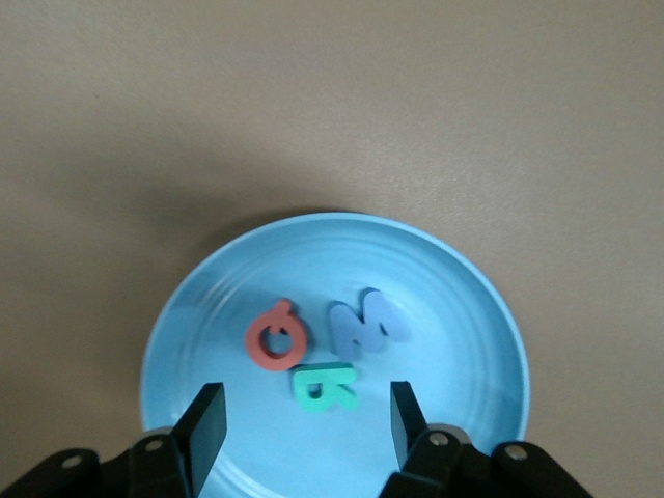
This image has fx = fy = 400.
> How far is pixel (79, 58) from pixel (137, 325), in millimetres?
around 139 mm
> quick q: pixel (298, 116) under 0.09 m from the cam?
no
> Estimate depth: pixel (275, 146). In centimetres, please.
around 20.5 cm
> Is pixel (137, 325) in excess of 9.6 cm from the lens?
yes
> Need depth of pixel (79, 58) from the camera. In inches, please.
around 7.7 in
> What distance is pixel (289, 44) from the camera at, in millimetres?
around 197 mm
